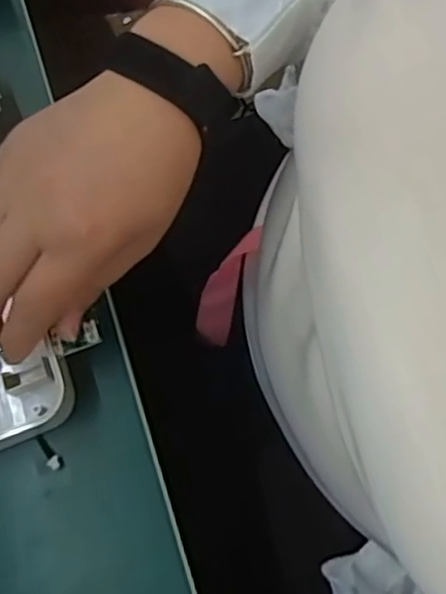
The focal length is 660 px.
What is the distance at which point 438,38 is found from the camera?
0.214 metres

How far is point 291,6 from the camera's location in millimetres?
312

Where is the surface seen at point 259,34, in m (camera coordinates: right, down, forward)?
(0.018, -0.128, 0.302)

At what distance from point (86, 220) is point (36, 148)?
0.141ft

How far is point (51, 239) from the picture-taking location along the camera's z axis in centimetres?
27.6

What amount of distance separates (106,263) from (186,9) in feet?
0.423

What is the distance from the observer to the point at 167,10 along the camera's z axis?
12.01 inches

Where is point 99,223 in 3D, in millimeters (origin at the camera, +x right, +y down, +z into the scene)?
(-52, -32, 279)

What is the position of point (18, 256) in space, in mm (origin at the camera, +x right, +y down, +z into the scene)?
(-86, -19, 282)

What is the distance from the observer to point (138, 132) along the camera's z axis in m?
0.284

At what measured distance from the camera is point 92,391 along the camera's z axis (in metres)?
0.367

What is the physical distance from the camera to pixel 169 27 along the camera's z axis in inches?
12.01

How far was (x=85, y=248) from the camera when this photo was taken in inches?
11.05

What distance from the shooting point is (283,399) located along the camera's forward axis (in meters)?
0.388
